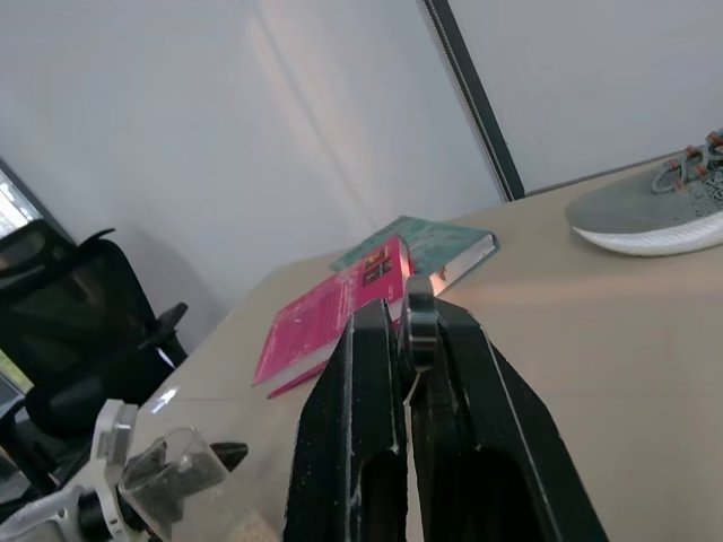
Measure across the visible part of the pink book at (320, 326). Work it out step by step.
Real span ≈ 24.7 cm
Edge pixels: (255, 370), (410, 267)
Span in the image = √((410 - 255)² + (370 - 267)²) = 186 px
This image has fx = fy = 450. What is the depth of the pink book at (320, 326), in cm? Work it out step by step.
Depth = focal length · real span / span in the image = 450 · 24.7 / 186 = 59.8 cm
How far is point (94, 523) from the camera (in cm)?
37.3
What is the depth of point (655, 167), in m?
0.438
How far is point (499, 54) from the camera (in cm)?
72.5
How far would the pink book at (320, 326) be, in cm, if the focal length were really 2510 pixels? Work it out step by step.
Depth = focal length · real span / span in the image = 2510 · 24.7 / 186 = 333.3 cm
